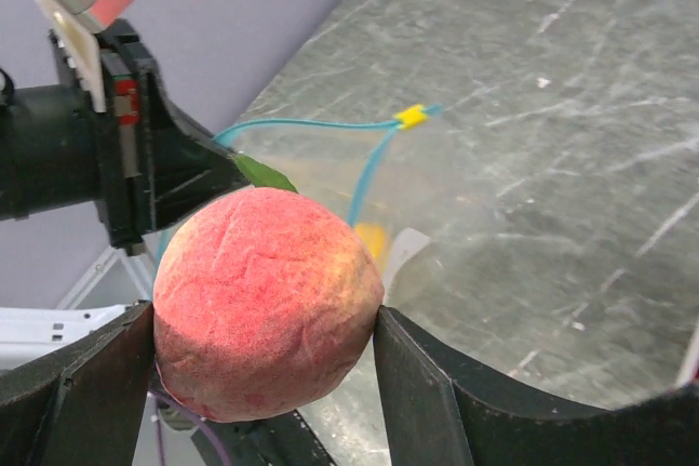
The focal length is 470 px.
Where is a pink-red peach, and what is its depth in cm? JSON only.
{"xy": [265, 304], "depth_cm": 12.3}
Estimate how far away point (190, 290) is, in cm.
12.7
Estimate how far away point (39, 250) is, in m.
0.684
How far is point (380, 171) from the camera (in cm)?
55.3
